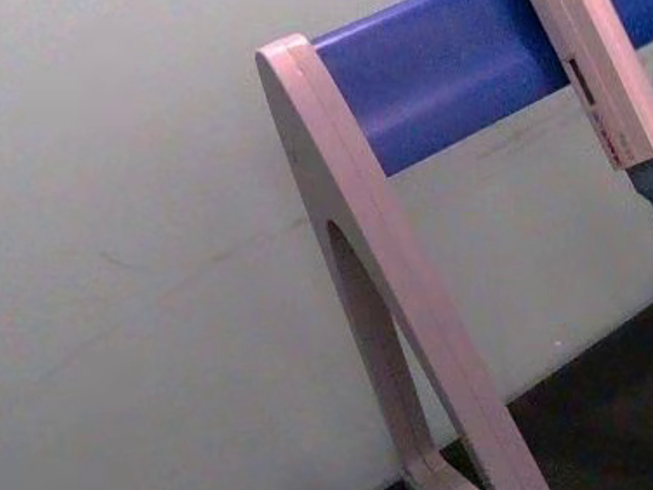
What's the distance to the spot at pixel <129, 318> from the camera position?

38.8 centimeters.

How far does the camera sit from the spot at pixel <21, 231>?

36.1 centimeters.

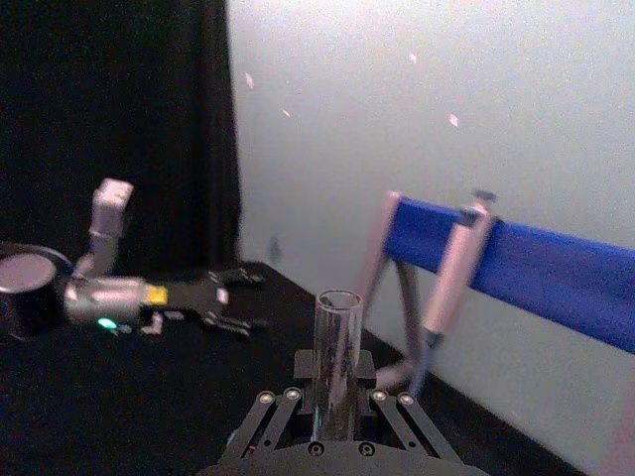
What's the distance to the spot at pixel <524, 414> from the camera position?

47.0 centimeters.

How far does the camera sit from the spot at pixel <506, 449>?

44.1 centimeters.

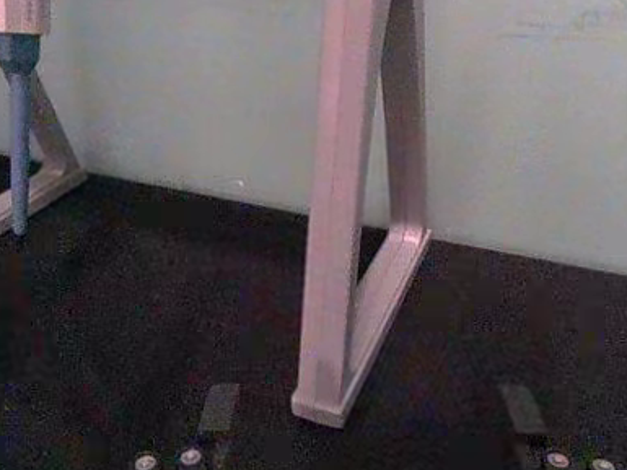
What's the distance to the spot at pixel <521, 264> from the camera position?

40.2 centimeters.

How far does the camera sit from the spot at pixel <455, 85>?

38.2 centimeters.

